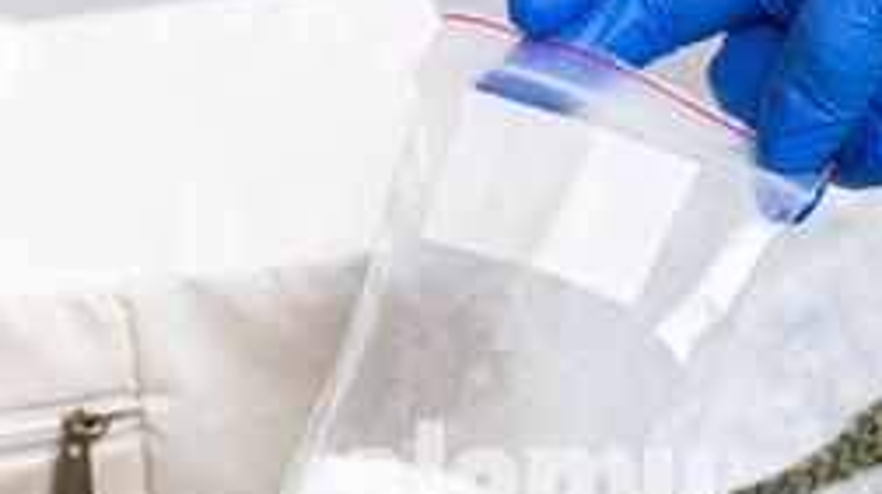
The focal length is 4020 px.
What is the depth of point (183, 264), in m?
1.040
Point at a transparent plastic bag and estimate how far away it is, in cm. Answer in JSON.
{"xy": [498, 394], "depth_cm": 93.5}
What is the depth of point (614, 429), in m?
0.941
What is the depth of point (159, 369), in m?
1.044
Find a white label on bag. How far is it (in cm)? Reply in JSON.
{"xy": [558, 194], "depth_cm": 91.5}
